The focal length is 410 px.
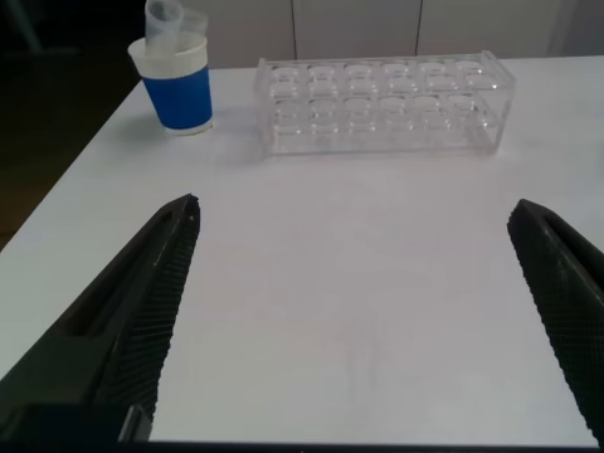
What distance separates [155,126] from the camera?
1.585 ft

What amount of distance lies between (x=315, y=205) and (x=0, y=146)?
7.558 ft

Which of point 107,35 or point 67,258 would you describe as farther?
point 107,35

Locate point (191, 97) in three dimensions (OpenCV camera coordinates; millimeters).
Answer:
(-116, -136, 432)

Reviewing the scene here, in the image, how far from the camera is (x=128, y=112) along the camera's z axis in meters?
0.512

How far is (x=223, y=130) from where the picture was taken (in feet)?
1.523

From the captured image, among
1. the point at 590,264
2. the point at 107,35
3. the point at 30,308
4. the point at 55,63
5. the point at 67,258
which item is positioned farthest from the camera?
the point at 107,35

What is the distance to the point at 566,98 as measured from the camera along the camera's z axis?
1.554ft

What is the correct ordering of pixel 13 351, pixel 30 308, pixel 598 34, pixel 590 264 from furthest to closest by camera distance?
pixel 598 34 → pixel 30 308 → pixel 13 351 → pixel 590 264

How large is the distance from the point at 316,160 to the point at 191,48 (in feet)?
0.539

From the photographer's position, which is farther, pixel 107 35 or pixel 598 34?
pixel 107 35

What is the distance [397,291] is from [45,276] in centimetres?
26.2

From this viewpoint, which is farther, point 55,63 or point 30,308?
point 55,63

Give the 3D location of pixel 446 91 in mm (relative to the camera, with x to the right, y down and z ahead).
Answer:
(134, -125, 370)

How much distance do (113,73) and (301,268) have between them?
281.9cm

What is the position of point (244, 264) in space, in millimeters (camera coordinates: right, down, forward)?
(-43, 29, 308)

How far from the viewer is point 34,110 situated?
2327 millimetres

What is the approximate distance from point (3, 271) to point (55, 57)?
323.3cm

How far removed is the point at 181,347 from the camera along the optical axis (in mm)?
260

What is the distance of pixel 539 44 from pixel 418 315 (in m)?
1.097

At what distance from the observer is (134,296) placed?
83 millimetres

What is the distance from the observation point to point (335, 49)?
133.4 cm

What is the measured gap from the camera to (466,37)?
1.177 m
